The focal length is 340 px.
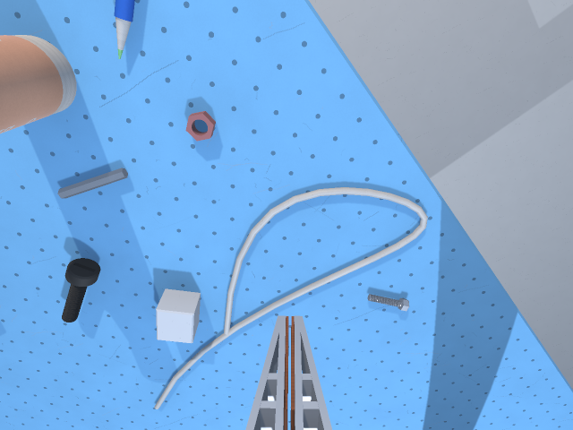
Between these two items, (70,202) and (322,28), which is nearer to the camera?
(322,28)

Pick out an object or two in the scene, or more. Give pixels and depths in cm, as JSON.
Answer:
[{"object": "nut", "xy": [194, 131], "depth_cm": 21.9}, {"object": "bolt", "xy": [399, 303], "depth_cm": 29.1}, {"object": "block", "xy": [177, 315], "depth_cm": 26.9}]

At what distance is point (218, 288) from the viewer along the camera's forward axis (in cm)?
28.9

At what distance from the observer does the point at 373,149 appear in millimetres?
231

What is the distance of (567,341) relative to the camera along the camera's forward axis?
1621 mm

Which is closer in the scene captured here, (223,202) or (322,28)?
(322,28)

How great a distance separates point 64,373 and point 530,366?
1.549ft

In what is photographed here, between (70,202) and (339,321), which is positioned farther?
(339,321)

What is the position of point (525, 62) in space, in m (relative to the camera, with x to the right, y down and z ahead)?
(0.727, -0.465, 1.027)

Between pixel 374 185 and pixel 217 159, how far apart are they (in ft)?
0.37

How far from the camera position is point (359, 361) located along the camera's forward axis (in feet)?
1.10

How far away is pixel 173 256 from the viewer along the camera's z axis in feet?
0.90

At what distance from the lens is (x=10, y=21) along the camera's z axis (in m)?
0.19

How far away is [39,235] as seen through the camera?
262 mm

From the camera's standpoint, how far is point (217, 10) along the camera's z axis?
7.54 inches

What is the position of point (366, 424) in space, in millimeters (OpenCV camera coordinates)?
(92, 240, 388)

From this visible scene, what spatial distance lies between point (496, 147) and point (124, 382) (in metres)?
1.26

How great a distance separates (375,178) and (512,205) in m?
1.29
